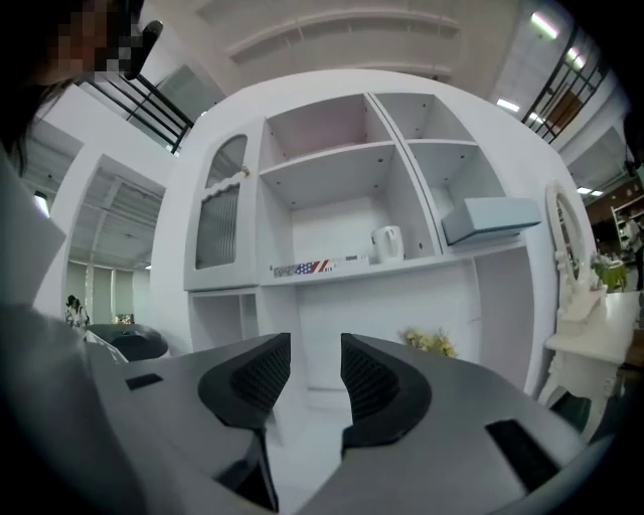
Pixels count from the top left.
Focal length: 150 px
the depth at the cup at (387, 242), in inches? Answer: 13.6in
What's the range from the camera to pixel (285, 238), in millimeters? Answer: 539mm
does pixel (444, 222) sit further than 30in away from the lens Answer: no
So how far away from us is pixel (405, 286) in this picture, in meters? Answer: 0.488m
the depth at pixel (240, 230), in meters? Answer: 0.367m
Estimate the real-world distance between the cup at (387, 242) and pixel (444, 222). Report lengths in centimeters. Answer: 13.5cm
